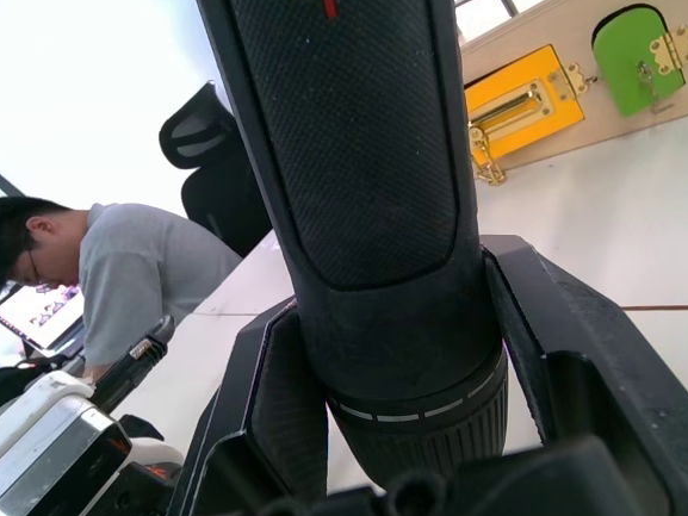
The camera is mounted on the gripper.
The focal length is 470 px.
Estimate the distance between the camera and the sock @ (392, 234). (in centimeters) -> I can't spot any sock.
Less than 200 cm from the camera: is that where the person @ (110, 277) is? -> Yes.
